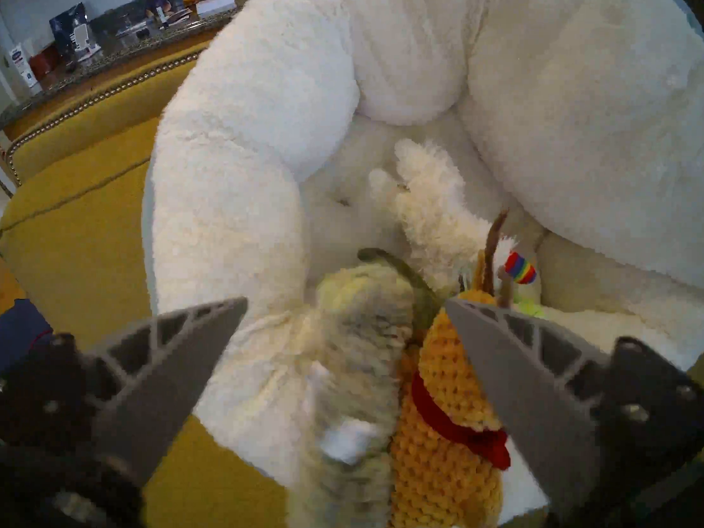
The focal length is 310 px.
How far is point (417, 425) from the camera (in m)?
0.151
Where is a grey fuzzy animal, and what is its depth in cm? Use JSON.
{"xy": [341, 494], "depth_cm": 13.8}
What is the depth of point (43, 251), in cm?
36.2
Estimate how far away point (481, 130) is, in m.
0.293
